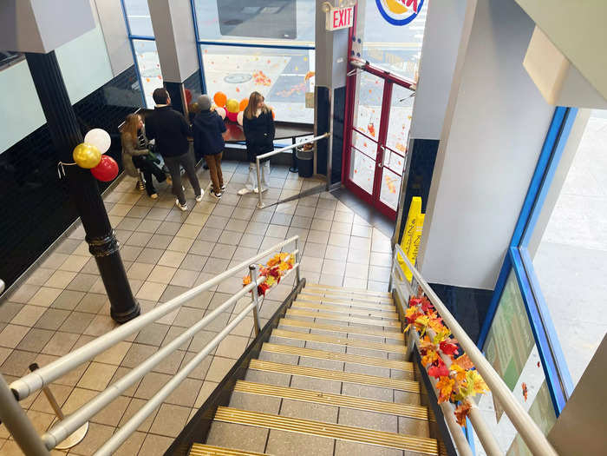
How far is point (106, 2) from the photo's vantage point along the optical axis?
261 inches

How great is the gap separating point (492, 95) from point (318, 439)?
2354 millimetres

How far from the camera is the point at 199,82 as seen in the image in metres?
7.62

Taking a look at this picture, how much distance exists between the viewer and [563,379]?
99.9 inches

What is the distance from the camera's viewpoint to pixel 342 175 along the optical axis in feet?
24.9

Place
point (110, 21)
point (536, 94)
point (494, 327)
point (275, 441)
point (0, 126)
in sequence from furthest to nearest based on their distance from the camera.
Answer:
point (110, 21) > point (0, 126) > point (494, 327) > point (536, 94) > point (275, 441)

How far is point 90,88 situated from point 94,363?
3.98 m

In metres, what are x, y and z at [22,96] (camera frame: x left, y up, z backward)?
(3.20, 1.49, -5.27)

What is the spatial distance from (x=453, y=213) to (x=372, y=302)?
193 cm

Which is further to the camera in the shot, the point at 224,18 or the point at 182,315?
the point at 224,18

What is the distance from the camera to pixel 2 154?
197 inches

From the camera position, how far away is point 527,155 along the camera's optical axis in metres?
3.17

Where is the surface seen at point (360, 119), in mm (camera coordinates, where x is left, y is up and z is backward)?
(-853, 1627, -6938)

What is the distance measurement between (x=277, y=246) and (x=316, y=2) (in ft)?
12.0

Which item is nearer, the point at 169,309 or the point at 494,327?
the point at 169,309

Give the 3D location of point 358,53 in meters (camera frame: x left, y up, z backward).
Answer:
(-0.76, 2.41, -6.40)

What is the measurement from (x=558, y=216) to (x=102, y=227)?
3703 mm

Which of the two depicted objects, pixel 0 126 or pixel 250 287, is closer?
pixel 250 287

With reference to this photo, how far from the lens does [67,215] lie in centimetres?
618

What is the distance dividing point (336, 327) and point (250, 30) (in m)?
5.04

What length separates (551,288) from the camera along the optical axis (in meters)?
2.97

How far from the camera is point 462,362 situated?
2.26m

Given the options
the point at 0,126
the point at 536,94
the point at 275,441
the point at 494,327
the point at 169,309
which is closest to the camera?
the point at 169,309
